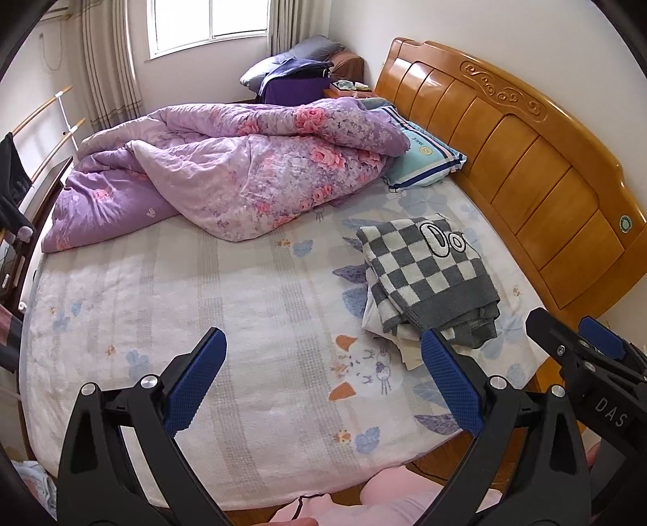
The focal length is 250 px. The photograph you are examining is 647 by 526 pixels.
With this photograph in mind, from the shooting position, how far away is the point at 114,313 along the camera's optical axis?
2.135ft

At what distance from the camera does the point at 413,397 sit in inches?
24.43

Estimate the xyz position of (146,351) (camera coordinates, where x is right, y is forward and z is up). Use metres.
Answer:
(-0.561, 0.604, -0.284)

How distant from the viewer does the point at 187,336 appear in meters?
0.658

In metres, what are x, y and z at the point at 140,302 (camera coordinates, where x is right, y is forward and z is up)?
(-0.641, 0.693, -0.145)

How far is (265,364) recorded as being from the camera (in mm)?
647

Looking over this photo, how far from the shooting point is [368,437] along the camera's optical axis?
547mm

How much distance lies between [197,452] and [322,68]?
8.704 feet

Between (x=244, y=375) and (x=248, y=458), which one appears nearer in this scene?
(x=248, y=458)

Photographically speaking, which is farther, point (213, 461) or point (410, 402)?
point (410, 402)

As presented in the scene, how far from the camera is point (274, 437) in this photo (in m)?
0.526

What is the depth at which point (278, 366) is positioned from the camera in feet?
2.127

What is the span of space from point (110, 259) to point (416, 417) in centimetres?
126.3

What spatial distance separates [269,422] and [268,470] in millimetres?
144

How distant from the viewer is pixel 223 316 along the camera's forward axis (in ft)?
2.343

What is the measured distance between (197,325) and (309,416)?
42.8 centimetres

